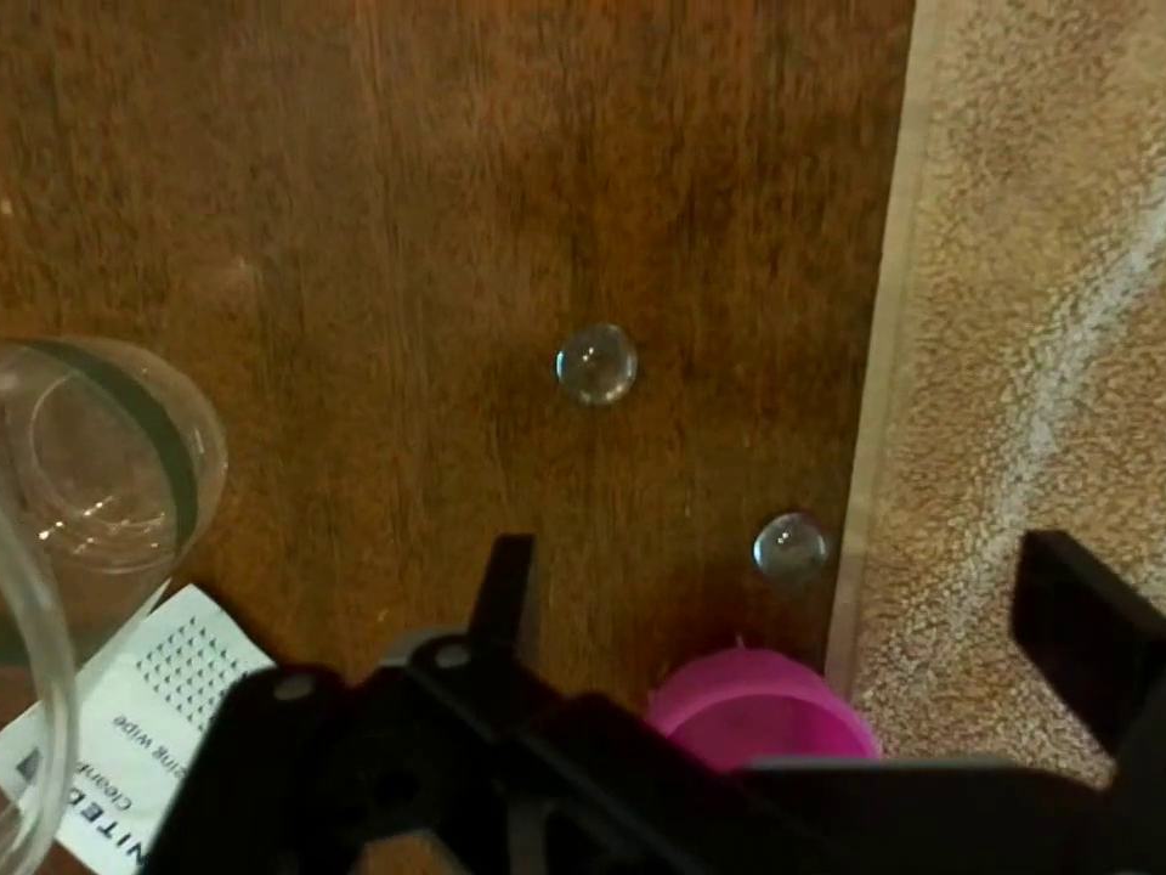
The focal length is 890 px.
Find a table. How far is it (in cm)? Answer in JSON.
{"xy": [377, 220], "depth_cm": 20.3}
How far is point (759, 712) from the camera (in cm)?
23.1
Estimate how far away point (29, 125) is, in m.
0.196
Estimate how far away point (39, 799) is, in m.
0.118
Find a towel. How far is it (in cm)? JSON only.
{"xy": [1043, 305], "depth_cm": 20.8}
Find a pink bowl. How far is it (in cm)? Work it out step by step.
Location: (746, 677)
Endpoints: (646, 711), (838, 695)
Apparent size = √((838 - 646)² + (711 - 695)²) = 193 px
Real size ≈ 4.6 cm
Distance from the camera = focal length × real size / apparent size = 890 × 4.6 / 193 = 21.2 cm
